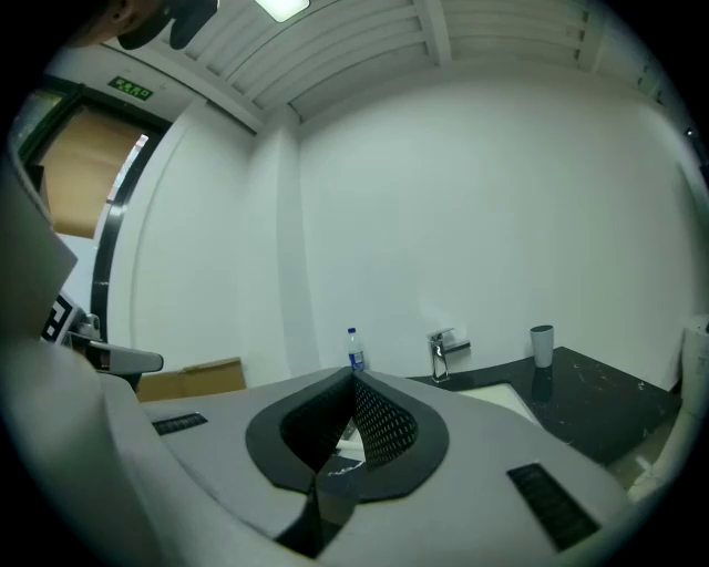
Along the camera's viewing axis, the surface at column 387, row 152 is 81 cm out.
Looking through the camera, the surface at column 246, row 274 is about 83 cm away.
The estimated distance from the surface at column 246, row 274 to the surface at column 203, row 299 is 28 cm.
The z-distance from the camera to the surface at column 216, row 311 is 77 cm.
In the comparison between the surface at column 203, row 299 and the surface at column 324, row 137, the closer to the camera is the surface at column 203, row 299.
